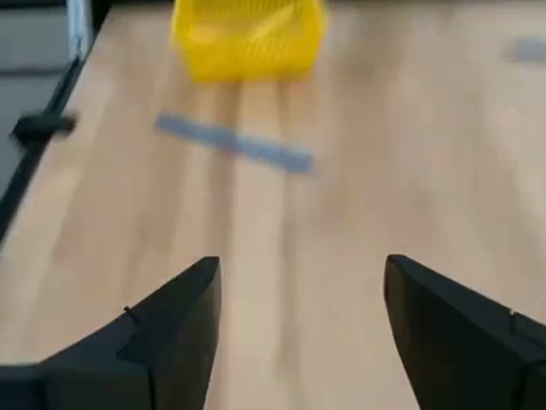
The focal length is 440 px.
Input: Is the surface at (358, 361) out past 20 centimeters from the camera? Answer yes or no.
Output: Yes
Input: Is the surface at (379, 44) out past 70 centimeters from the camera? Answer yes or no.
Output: No
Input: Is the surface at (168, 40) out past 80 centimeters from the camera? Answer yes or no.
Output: No
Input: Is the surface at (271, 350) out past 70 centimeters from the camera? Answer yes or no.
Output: No
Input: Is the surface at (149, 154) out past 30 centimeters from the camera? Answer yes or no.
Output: Yes
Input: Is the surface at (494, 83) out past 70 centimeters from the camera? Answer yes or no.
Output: No
